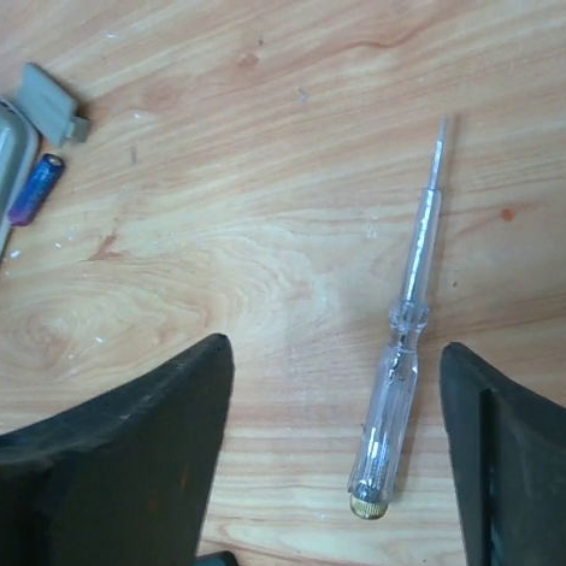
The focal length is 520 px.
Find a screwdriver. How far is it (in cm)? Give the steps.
Location: (376, 469)
Endpoints: (363, 518), (441, 194)
Apparent size = √((441 − 363)² + (518 − 194)²) = 333 px
True size ≈ 11.2 cm
Distance from the camera = focal length × true size / apparent size = 520 × 11.2 / 333 = 17.5 cm
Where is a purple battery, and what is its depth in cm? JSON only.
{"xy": [49, 167], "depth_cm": 24.5}
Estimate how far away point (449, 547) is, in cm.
17.0
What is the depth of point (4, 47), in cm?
26.9
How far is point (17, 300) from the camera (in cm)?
27.8
